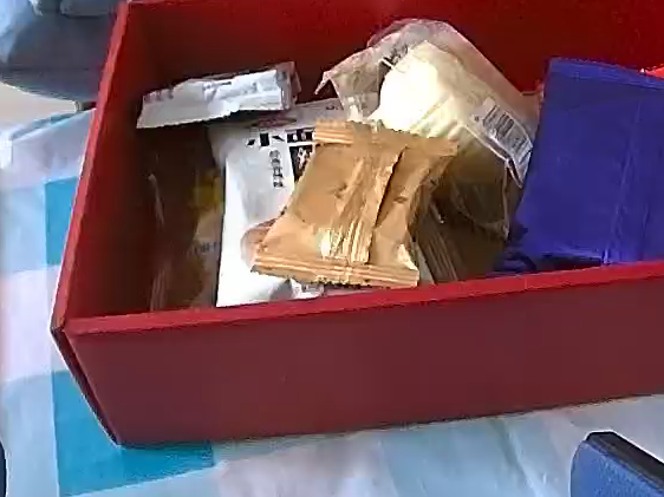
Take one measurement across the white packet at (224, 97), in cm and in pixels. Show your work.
Real size ~ 6.4 cm
Opposite edges: (140, 112), (298, 85)
Apparent size = sqrt((298 - 140)**2 + (112 - 85)**2) = 160 px
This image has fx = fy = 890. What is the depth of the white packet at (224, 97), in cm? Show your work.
Distance = focal length * real size / apparent size = 890 * 6.4 / 160 = 35.6 cm
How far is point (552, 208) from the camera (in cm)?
29.8
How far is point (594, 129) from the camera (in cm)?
31.0
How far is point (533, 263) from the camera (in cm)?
29.5
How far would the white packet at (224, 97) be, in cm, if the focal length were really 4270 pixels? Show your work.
Distance = focal length * real size / apparent size = 4270 * 6.4 / 160 = 170.8 cm
